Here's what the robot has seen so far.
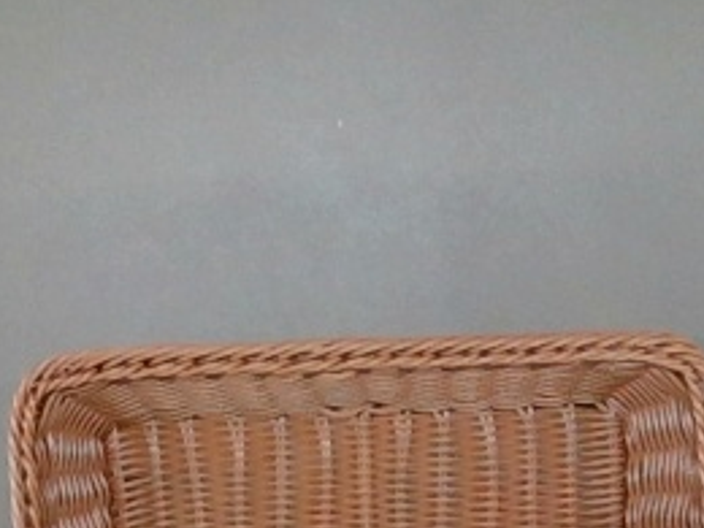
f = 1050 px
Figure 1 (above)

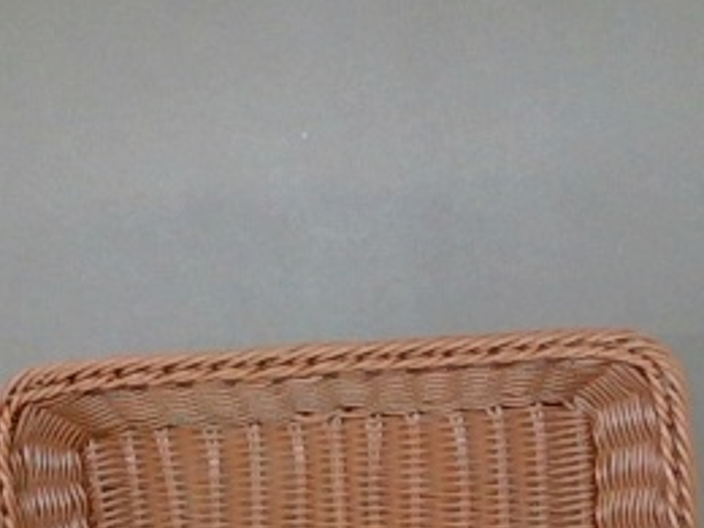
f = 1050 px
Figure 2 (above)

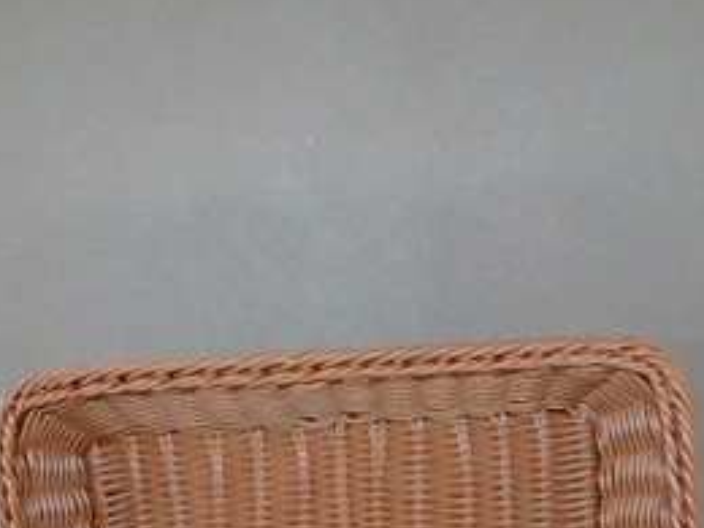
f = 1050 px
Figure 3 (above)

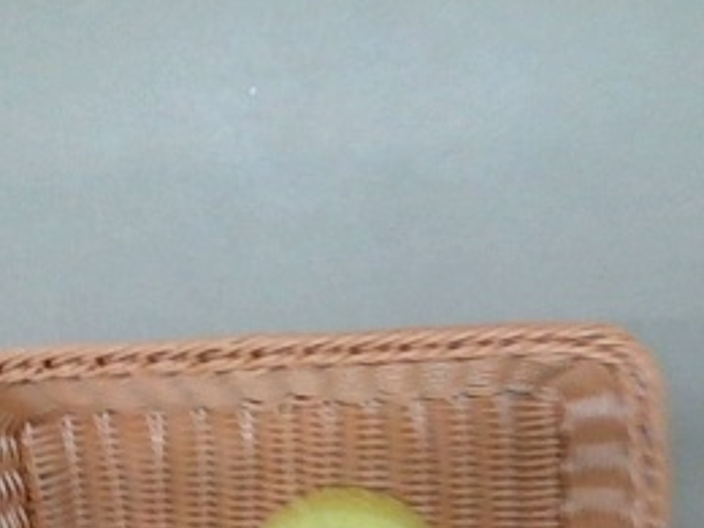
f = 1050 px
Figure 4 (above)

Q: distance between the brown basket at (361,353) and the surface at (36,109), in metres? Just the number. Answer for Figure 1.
0.227
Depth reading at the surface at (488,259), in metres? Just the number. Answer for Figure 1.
0.570
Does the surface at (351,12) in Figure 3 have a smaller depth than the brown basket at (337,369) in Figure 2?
No.
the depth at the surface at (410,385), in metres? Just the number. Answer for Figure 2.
0.544
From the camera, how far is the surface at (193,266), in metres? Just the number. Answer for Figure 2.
0.580
